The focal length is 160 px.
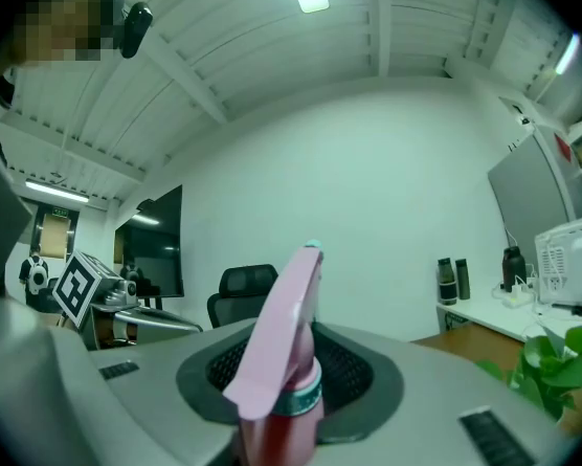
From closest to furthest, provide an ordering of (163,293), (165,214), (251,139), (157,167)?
(163,293) < (165,214) < (251,139) < (157,167)

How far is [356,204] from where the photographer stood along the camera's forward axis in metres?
0.91

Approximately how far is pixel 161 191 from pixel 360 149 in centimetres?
215.4

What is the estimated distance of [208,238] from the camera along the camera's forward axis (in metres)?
1.20

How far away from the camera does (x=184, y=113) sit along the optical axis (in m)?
1.34

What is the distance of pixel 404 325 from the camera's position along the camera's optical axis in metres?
0.69

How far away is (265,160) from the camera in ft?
3.85

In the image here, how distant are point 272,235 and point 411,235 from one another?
2.779 feet

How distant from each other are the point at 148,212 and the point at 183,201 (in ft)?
1.74

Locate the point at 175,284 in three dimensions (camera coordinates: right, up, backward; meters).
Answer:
(-0.662, -0.285, -0.756)

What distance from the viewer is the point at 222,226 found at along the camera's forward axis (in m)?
1.17

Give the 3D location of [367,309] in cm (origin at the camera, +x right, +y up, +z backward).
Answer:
(42.9, -42.1, -76.9)

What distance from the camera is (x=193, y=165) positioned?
1.48m

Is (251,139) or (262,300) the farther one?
(251,139)

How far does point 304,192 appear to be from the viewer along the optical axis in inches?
40.32

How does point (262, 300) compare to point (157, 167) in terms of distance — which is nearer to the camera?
point (262, 300)

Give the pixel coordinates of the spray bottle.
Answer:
[283, 381]
